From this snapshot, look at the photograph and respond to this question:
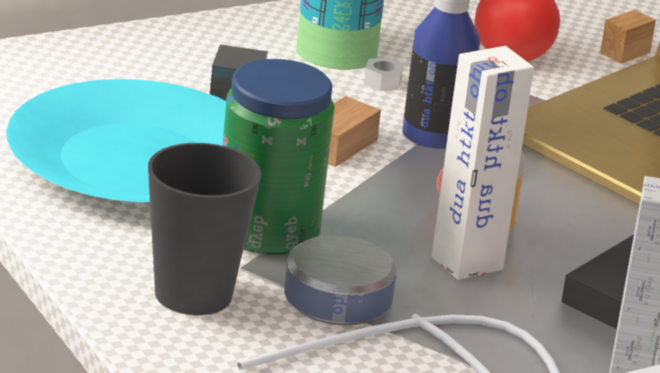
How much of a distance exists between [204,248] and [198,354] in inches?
3.15

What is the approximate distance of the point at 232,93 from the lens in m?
2.045

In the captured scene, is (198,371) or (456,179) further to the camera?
(456,179)

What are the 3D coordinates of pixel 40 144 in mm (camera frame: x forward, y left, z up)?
(2187, 243, 35)

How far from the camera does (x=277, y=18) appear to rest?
247.5 cm

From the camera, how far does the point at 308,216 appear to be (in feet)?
6.800

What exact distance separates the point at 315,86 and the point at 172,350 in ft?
0.807

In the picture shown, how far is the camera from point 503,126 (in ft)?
6.634

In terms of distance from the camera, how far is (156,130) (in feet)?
7.360

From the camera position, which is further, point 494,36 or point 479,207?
point 494,36

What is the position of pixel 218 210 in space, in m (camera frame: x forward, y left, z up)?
(1.940, 0.083, -0.018)

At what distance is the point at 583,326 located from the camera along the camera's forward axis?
6.672 feet

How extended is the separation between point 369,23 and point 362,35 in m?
0.012

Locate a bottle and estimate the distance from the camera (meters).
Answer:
(437,71), 2.235 meters

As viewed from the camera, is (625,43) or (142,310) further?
(625,43)

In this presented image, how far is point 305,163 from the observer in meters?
2.043

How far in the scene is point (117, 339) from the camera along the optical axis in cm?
195.4

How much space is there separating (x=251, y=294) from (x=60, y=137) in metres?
0.274

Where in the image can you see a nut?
(383, 74)
